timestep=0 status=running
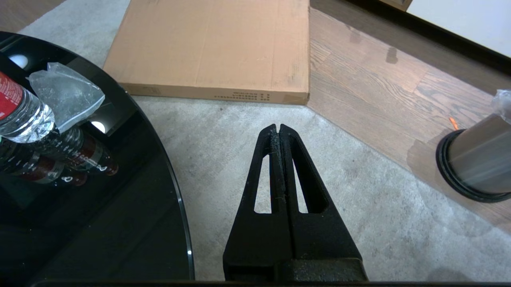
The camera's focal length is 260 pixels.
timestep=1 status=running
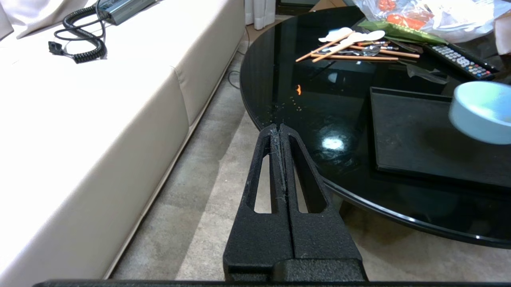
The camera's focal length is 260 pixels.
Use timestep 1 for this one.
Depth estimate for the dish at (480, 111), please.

The camera is 37.9cm from the dish at (480, 111).

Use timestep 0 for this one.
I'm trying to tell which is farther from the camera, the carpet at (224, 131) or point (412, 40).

That's point (412, 40).

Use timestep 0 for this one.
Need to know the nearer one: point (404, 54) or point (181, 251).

Point (181, 251) is nearer the lens.

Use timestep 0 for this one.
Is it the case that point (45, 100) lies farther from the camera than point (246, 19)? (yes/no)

no

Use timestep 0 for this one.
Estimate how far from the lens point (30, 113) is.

I'd say 33.5cm.

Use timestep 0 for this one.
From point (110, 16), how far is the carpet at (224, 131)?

~77.5cm

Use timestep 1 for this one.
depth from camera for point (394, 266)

I'd estimate 76.7cm.

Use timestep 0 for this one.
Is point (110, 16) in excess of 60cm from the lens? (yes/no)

yes

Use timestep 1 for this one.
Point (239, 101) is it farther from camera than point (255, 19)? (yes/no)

no

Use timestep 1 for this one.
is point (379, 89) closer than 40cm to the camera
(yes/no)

no

